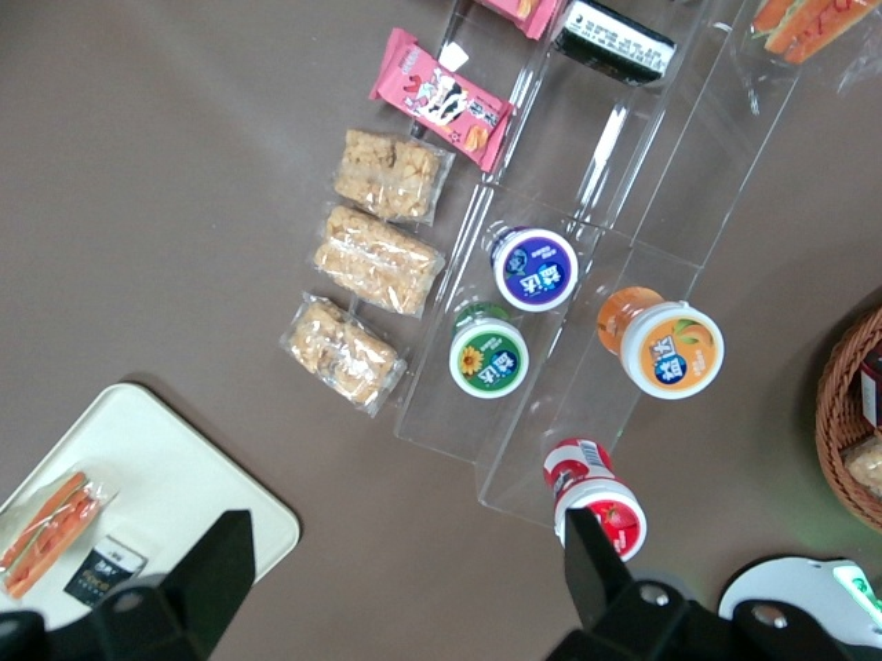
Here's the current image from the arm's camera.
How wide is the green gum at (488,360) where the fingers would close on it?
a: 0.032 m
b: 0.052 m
b
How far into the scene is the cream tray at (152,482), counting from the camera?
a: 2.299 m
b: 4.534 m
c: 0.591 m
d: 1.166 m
c
